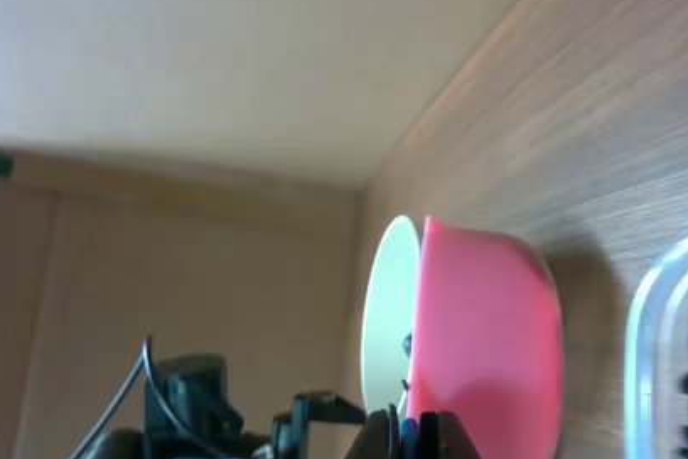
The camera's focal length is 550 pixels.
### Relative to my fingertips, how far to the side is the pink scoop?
right: 1.5 centimeters

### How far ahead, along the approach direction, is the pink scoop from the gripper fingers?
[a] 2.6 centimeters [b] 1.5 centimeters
a

